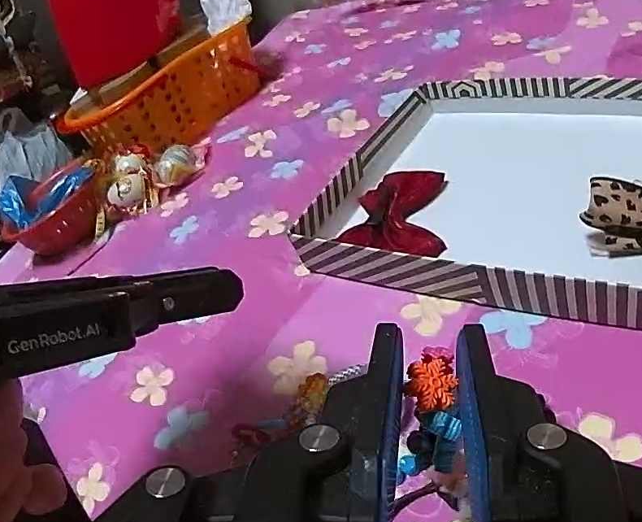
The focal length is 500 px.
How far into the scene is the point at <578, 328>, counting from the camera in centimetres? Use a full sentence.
The point at <578, 328> has a depth from the camera of 24.6 cm.

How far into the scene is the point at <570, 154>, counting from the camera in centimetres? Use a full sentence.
The point at <570, 154> has a depth from the camera of 34.7 cm.

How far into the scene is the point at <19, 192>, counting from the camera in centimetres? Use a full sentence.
The point at <19, 192> has a depth from the camera of 60.6 cm.

